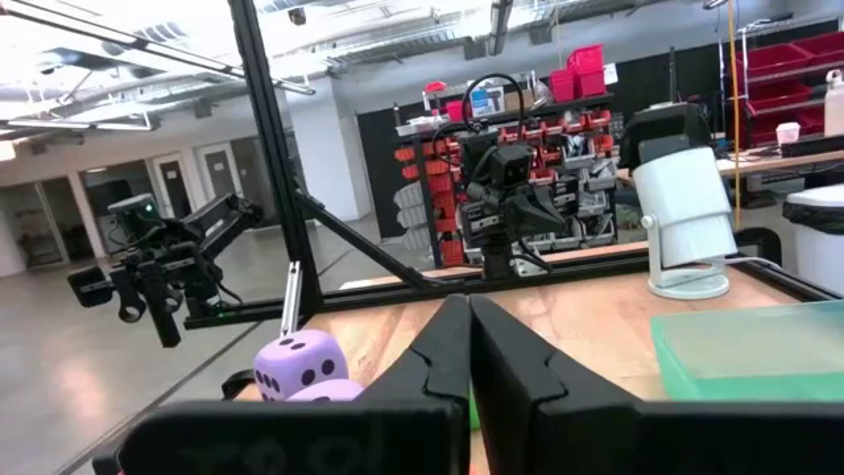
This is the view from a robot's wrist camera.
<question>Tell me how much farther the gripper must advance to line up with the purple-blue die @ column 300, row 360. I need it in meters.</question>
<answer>Around 0.283 m.</answer>
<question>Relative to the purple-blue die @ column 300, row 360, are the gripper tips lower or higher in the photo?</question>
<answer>Higher.</answer>
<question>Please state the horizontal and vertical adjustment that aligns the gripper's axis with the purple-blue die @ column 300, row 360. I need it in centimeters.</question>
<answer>Left: 14.3 cm and down: 22.4 cm.</answer>
